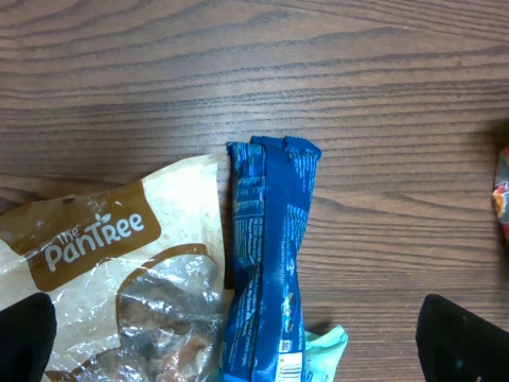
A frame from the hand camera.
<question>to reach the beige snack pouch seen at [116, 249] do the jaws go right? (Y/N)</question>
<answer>N</answer>
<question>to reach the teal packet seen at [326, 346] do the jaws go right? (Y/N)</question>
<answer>Y</answer>
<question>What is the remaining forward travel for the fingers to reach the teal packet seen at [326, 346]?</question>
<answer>~3.7 inches</answer>
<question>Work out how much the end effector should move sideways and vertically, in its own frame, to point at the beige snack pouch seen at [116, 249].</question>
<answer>left by 2.4 inches, then down by 1.5 inches</answer>
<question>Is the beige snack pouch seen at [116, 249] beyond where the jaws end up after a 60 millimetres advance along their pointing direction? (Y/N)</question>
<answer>Y</answer>
